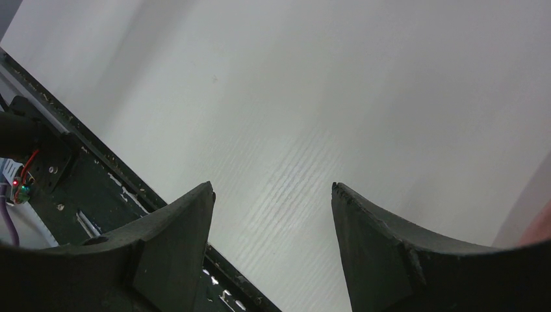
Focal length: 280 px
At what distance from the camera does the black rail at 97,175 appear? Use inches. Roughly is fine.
14 inches.
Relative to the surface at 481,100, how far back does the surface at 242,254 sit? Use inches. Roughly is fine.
Approximately 2 inches.
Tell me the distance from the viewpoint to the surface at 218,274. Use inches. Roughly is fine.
About 10 inches.
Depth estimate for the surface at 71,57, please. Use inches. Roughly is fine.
17 inches or so.
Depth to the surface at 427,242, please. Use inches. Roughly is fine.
The depth is 3 inches.
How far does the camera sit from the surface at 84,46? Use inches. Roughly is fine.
It's roughly 16 inches from the lens.
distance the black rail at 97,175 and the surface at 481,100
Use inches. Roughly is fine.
Straight line: 16 inches.
